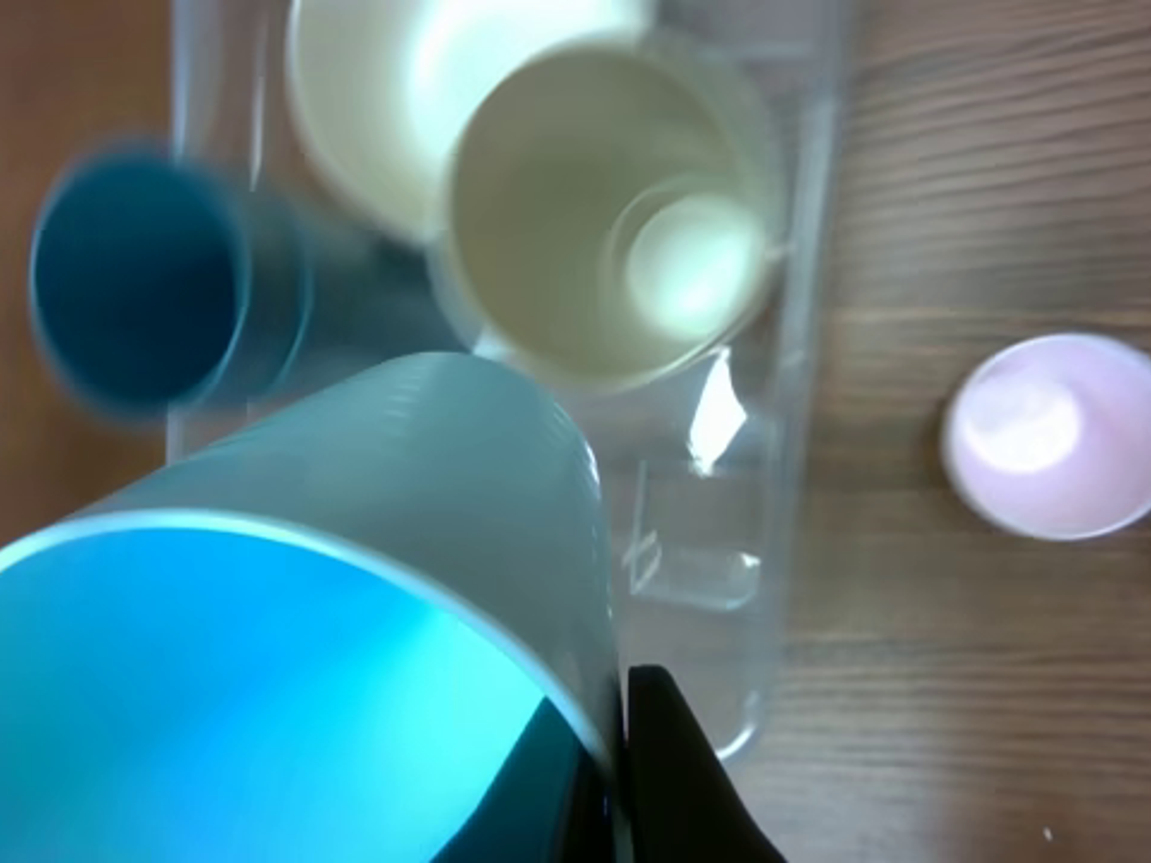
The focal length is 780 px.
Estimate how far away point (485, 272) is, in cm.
23.1
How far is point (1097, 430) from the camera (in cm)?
30.8
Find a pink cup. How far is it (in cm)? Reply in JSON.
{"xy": [1068, 430], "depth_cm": 33.3}
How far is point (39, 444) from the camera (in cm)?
56.5
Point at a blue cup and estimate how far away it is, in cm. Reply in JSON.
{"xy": [209, 670], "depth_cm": 12.2}
